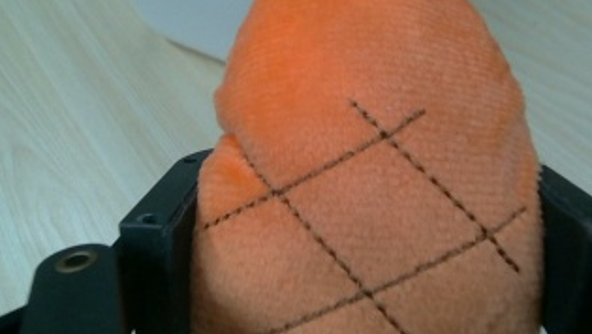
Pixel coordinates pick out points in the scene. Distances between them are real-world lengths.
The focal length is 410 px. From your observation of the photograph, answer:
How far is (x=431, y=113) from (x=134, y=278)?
57 millimetres

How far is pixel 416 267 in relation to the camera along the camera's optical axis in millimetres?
65

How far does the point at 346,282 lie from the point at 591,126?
0.813 feet

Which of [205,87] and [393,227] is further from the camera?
[205,87]

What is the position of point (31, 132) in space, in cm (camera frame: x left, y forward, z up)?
(16.9, 26.6, 2.3)

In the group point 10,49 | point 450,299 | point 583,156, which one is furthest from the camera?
point 10,49

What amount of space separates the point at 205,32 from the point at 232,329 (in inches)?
8.04

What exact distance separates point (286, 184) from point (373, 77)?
0.023 metres

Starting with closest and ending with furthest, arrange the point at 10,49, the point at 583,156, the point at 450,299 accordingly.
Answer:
the point at 450,299, the point at 583,156, the point at 10,49

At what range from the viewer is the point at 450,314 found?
0.065 m

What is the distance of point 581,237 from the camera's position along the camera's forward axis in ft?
0.214

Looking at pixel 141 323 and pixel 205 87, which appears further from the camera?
pixel 205 87

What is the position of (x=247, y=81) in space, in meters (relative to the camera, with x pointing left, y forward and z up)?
(0.009, 0.072, 0.015)

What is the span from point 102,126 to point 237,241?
0.748ft

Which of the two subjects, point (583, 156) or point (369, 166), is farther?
point (583, 156)

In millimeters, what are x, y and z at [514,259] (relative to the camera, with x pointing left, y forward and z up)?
(-36, 67, -16)

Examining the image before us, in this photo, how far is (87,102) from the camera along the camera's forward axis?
27.2 cm

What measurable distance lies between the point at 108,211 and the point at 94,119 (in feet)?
0.214

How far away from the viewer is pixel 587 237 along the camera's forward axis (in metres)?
0.064

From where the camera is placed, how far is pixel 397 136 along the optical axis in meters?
0.065

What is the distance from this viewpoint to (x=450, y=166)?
6.6 cm

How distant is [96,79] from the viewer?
279 millimetres

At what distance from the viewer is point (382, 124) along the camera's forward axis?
0.215 ft
